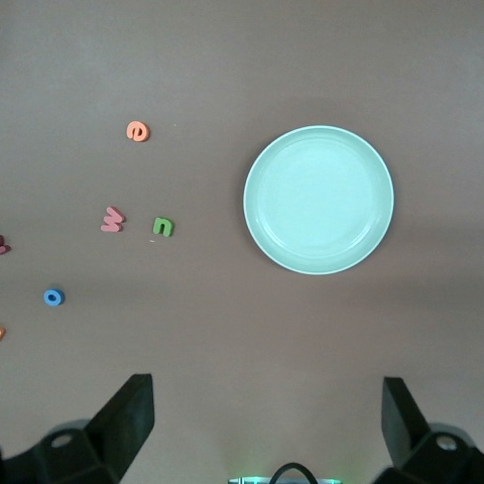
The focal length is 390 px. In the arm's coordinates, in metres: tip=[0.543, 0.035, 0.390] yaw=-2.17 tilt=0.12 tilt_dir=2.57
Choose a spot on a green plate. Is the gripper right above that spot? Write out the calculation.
Green plate: at (318, 199)
Going straight down, the gripper lands at: (285, 220)
Offset right in the image ≈ 0.046 m
Offset up in the image ≈ 0.029 m
Image right, in the arm's axes = (cos(yaw), sin(yaw)) = (cos(-2.17), sin(-2.17)) = (-0.564, -0.826)
Image up, in the arm's axes = (-sin(yaw), cos(yaw)) = (0.826, -0.564)
Move = offset right * image right + offset up * image up = 0.046 * (-0.564, -0.826) + 0.029 * (0.826, -0.564) = (-0.002, -0.054) m
Goal = tip + move = (0.543, 0.035) + (-0.002, -0.054) = (0.541, -0.019) m
Distance to move = sqrt((-0.002)^2 + (-0.054)^2) = 0.054 m
Lined up (within 0.02 m)? 0.054 >= 0.02, so no
